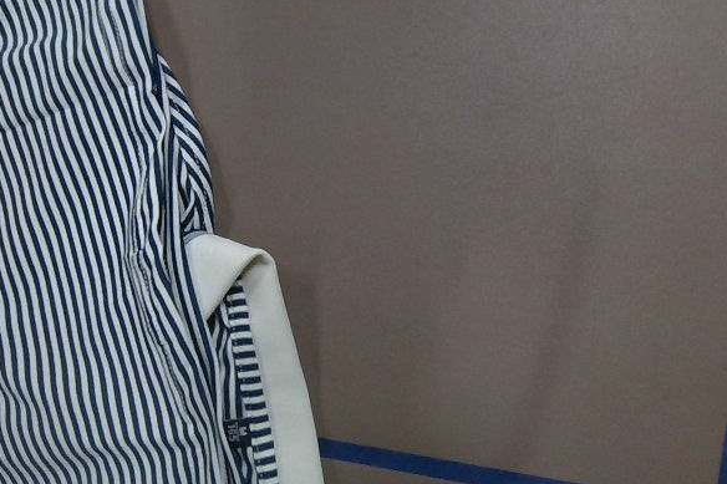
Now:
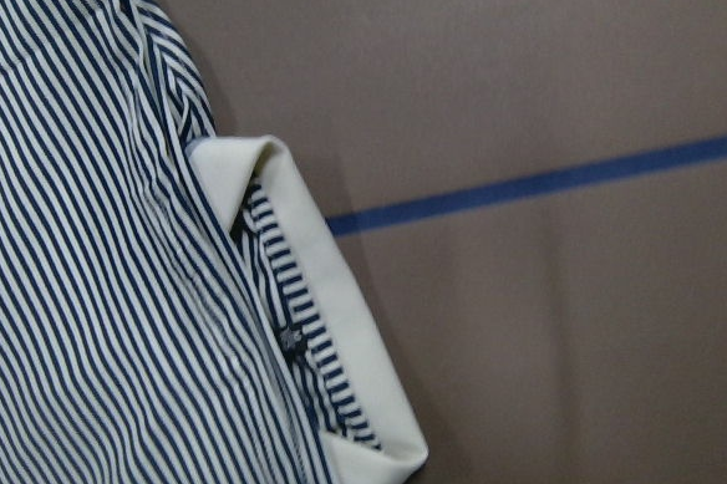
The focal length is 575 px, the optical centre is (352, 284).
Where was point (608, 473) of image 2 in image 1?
out of view
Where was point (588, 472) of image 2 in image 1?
out of view
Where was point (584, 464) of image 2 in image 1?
out of view
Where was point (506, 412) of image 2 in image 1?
out of view
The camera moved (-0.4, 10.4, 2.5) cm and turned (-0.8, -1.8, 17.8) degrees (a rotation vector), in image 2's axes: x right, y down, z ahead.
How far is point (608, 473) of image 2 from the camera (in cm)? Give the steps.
Same point in image 1: out of view, so can't triangulate
Estimated depth: about 25.6 cm
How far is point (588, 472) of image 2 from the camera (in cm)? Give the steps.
Same point in image 1: out of view, so can't triangulate
Estimated depth: about 25.7 cm
